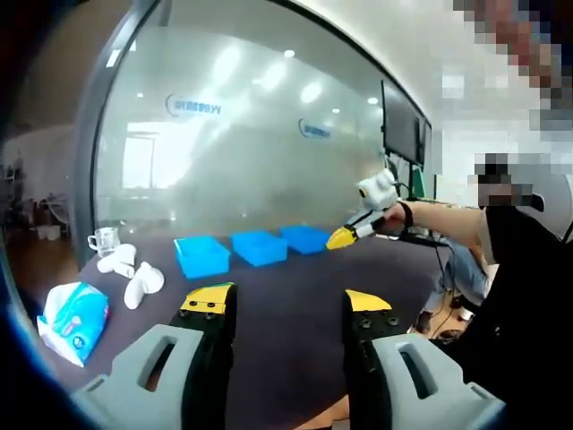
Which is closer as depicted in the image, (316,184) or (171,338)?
(171,338)

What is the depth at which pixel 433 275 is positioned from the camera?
379 mm

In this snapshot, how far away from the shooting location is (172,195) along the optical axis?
60.7 centimetres

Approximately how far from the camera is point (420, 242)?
670mm

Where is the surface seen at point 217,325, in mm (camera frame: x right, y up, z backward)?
(-32, -51, -66)

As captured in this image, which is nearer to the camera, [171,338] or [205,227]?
[171,338]

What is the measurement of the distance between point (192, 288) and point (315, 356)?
268 millimetres

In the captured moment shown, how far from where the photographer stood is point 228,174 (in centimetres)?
73.2

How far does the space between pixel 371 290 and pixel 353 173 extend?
97.3cm

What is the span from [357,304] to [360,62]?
176.9 cm

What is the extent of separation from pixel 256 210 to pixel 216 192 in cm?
20.0

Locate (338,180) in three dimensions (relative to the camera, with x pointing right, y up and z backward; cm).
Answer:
(28.4, 16.5, -113.0)

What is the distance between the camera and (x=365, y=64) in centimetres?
123.2

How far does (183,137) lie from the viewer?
23.64 inches

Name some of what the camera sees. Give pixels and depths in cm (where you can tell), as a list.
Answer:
- tissue pack (73,318)
- glass mug (102,240)
- dark table (296,305): 30.9 cm

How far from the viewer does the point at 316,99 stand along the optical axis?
956 millimetres

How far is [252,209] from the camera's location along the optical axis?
815mm
